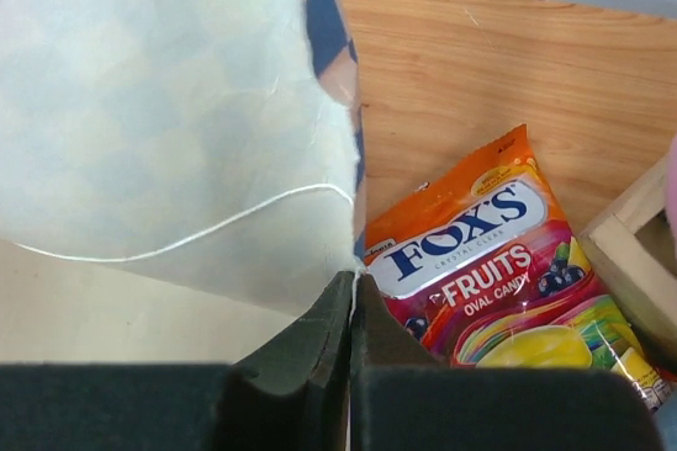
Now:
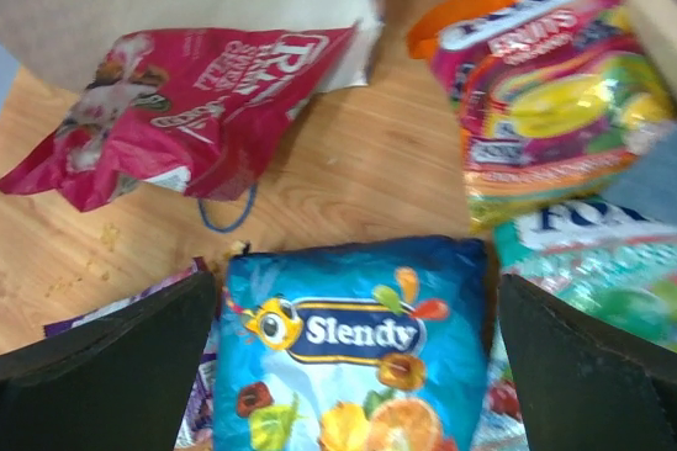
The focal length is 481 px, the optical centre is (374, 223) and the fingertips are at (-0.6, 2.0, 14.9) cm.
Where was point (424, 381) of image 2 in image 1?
out of view
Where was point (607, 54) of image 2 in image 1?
[579, 304]
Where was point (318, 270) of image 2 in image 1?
out of view
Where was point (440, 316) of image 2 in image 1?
out of view
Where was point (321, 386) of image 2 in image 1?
out of view
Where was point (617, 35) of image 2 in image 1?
[583, 278]
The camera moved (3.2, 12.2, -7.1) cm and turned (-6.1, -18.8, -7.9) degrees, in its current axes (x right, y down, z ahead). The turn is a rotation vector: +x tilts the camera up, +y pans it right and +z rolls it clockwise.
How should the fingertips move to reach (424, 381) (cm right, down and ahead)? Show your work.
Match in image 1: out of view, so can't triangulate
Estimated depth ≈ 27.3 cm
Right of the camera = (x − centre x) × depth ÷ focal length = (424 − 374) × 27.3 ÷ 481 = 2.8 cm
Down from the camera = (y − centre y) × depth ÷ focal length = (381 − 223) × 27.3 ÷ 481 = 9.0 cm
Offset = (right, down, depth) − fingertips = (2.8, 9.0, 27.3) − (-0.6, 2.0, 14.9) = (3.4, 7.0, 12.4) cm
Between the fingers? no
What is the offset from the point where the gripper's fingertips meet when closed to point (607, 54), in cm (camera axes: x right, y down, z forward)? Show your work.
Match in image 1: (579, 304)
Lens distortion: small
Corrected for the turn = (579, 304) rotated by (6.1, 18.8, 7.9) degrees = (785, 309)
Parallax in y = 309 − 54 = 255 px
Pixels from centre = 309 − 223 = 86 px
Depth = (focal length × move down − pixels from centre × move ahead) ÷ parallax = (481 × 12.2 − 86 × (-7.1)) ÷ 255 = (5868.2 − (-610.6)) ÷ 255 = 6478.8 ÷ 255 = 25.4 cm
Right of the camera = (x − centre x) × depth ÷ focal length = (607 − 374) × 25.4 ÷ 481 = 12.3 cm
Down from the camera = (y − centre y) × depth ÷ focal length = (54 − 223) × 25.4 ÷ 481 = -8.9 cm
Offset = (right, down, depth) − fingertips = (12.3, -8.9, 25.4) − (-0.6, 2.0, 14.9) = (12.9, -10.9, 10.5) cm
Between the fingers? no
